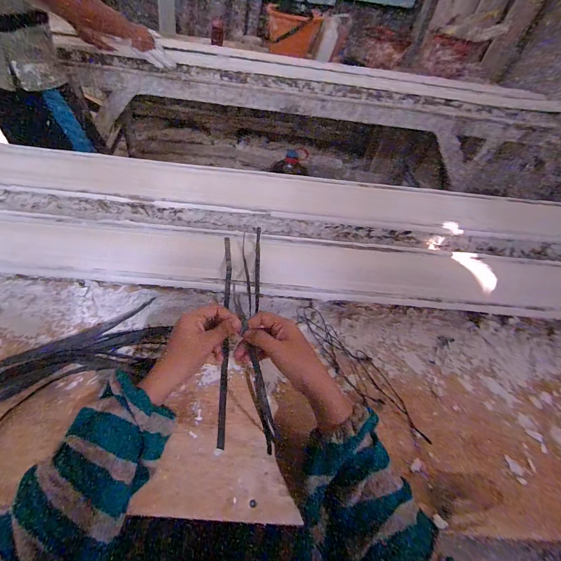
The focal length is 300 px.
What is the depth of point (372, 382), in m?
0.464
